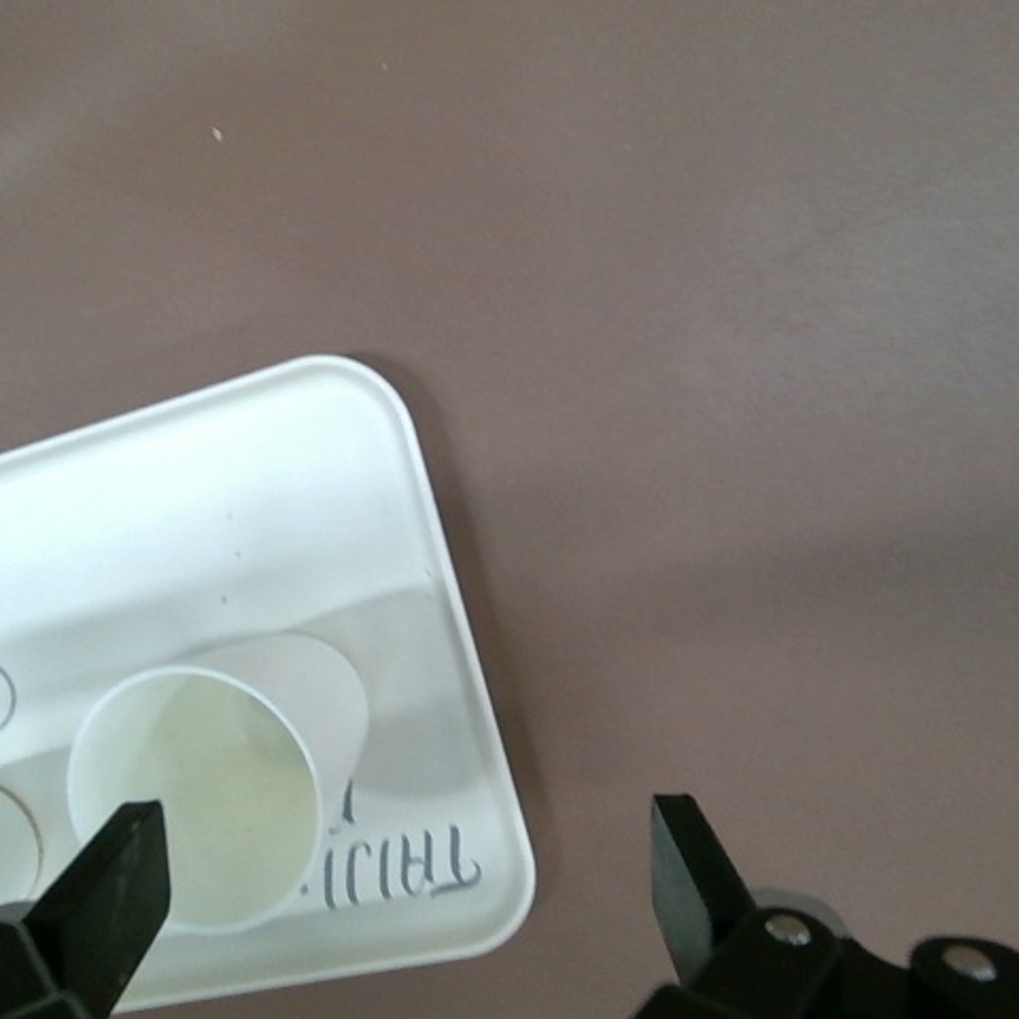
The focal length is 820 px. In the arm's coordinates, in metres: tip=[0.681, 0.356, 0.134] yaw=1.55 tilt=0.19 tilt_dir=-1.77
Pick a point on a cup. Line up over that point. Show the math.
Cup: at (243, 733)
Spot straight below the gripper: (498, 649)
Error right in the picture ≈ -0.095 m
Error up in the picture ≈ -0.034 m
Picture right, in the arm's axes = (cos(yaw), sin(yaw)) = (cos(1.55), sin(1.55)) = (0.021, 1.000)
Picture up, in the arm's axes = (-sin(yaw), cos(yaw)) = (-1.000, 0.021)
Move = error right × picture right + error up × picture up = -0.095 × (0.021, 1.000) + (-0.034) × (-1.000, 0.021) = (0.032, -0.096) m
New position = tip + move = (0.681, 0.356) + (0.032, -0.096) = (0.713, 0.260) m
Length of the move = √(0.032² + (-0.096)²) = 0.101 m
Already lined up (within 0.02 m)? 0.101 ≥ 0.02, so no
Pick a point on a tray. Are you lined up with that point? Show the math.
Tray: at (257, 504)
Spot straight below the gripper: (498, 649)
Error right in the picture ≈ -0.087 m
Error up in the picture ≈ 0.052 m
Picture right, in the arm's axes = (cos(yaw), sin(yaw)) = (cos(1.55), sin(1.55)) = (0.021, 1.000)
Picture up, in the arm's axes = (-sin(yaw), cos(yaw)) = (-1.000, 0.021)
Move = error right × picture right + error up × picture up = -0.087 × (0.021, 1.000) + 0.052 × (-1.000, 0.021) = (-0.054, -0.086) m
New position = tip + move = (0.681, 0.356) + (-0.054, -0.086) = (0.627, 0.270) m
Length of the move = √((-0.054)² + (-0.086)²) = 0.102 m
Lined up (within 0.02 m)? 0.102 ≥ 0.02, so no
